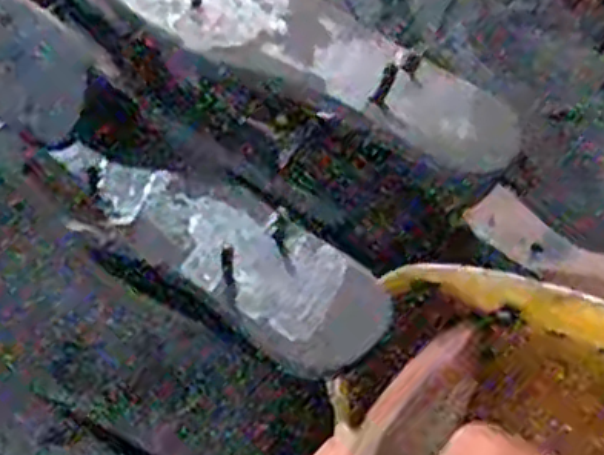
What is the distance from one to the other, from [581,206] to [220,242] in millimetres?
230

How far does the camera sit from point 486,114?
1.847ft

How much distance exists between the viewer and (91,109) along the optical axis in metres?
0.536

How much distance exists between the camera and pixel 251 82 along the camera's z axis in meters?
0.532

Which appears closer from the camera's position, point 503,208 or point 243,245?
point 243,245

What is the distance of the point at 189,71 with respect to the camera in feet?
1.763

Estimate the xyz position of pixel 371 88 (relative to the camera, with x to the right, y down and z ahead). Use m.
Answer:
(0.039, -0.079, 0.522)

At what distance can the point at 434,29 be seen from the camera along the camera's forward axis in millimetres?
573

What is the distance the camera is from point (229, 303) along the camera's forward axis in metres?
0.481

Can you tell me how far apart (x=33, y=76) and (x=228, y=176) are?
0.132 metres

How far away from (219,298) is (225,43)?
6.04 inches

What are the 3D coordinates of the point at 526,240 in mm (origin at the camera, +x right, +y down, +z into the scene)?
(140, 8, 580)

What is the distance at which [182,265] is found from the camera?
49.9cm

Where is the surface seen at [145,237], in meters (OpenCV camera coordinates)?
(-0.087, 0.006, 0.510)

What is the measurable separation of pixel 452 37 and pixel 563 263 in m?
0.156

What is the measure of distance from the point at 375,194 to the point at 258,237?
2.76 inches

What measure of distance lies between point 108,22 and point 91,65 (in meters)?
0.029

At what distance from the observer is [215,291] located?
48.6 centimetres

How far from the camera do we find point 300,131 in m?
0.525

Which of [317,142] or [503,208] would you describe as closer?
[317,142]

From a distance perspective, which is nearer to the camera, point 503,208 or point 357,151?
point 357,151
